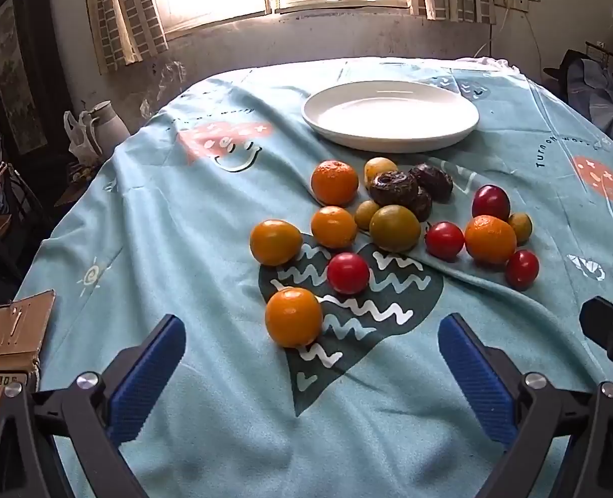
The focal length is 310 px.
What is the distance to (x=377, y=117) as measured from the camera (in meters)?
0.420

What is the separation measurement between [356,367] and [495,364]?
0.117 metres

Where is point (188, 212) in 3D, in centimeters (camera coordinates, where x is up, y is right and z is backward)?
(3.8, -12.7, -31.5)

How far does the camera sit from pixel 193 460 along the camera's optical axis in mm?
141

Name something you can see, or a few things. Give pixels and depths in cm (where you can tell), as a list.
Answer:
- empty white plate (389,116): 41.8 cm
- cardboard box (9,336)
- white jug (102,122): 83.4 cm
- light blue tablecloth (190,230): 29.4 cm

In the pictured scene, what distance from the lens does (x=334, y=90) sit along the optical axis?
46.7cm

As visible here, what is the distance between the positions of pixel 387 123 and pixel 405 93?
0.119m

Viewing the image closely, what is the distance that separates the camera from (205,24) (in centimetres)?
96.0

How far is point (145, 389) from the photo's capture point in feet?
0.259

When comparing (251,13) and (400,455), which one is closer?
(400,455)

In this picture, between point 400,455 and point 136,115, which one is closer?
point 400,455

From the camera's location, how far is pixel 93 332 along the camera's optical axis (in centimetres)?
22.0

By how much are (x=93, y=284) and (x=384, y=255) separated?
28.5 centimetres

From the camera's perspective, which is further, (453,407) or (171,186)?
(171,186)

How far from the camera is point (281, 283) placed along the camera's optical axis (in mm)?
241

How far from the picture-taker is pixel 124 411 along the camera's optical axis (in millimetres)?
65

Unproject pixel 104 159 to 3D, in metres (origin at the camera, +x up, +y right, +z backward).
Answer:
(0.310, -0.731, -0.907)

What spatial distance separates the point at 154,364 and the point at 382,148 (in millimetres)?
314
